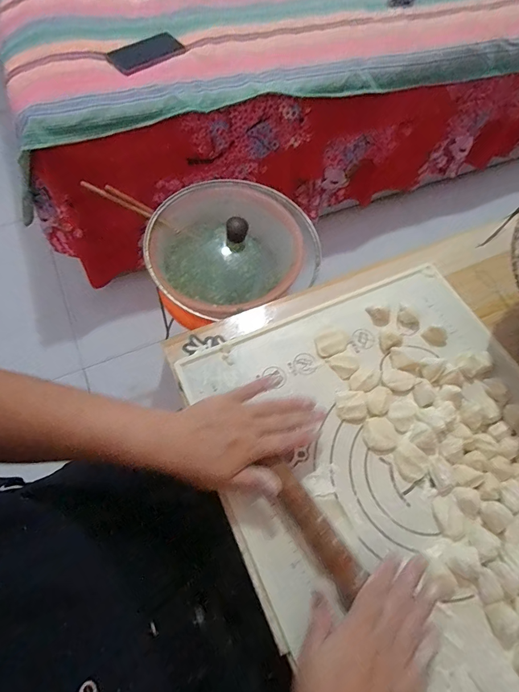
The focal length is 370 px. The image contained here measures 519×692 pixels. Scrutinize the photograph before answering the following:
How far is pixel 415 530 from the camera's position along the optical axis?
1.260ft

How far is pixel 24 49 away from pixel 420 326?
98.2 cm

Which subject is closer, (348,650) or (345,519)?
(348,650)

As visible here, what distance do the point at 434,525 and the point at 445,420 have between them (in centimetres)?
11.3

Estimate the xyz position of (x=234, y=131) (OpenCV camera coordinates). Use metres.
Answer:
(-0.058, -0.502, 0.864)

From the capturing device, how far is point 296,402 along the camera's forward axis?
39.3 cm

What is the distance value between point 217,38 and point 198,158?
0.868 feet

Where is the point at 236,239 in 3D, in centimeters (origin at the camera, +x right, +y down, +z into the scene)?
(-4.0, -18.6, 64.6)

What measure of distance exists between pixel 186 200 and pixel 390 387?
53.5 cm

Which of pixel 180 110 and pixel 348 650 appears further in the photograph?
pixel 180 110

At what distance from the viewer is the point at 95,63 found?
767 mm

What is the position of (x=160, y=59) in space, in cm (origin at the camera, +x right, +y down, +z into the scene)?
(-21.7, -62.5, 80.5)

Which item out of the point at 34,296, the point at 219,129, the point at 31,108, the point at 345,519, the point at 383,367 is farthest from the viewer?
the point at 34,296

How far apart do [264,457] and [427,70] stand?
1067 millimetres

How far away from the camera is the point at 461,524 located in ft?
1.264

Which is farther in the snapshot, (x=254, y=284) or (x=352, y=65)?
(x=352, y=65)

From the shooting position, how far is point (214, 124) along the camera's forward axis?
2.716 ft

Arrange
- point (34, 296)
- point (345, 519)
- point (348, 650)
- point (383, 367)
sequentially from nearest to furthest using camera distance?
point (348, 650) < point (345, 519) < point (383, 367) < point (34, 296)

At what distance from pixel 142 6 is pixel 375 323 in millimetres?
976

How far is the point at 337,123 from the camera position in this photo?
0.964 m

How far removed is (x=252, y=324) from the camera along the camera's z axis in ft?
1.600

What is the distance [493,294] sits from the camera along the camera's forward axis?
0.537 metres

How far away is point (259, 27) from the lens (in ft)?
2.877
